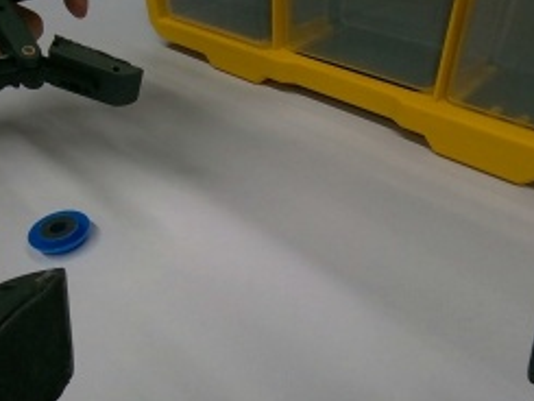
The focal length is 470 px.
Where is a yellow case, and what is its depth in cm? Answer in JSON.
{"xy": [508, 149], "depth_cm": 23.7}
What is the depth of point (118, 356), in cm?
18.2
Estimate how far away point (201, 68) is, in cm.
36.6
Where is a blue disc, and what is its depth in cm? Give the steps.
Position in the image: (57, 232)
Endpoints: (29, 242), (91, 222)
Apparent size = √((91 - 29)² + (242 - 222)²) = 65 px
True size ≈ 3.0 cm
Distance from the camera = focal length · true size / apparent size = 470 · 3.0 / 65 = 21.7 cm
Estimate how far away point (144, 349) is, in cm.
18.4
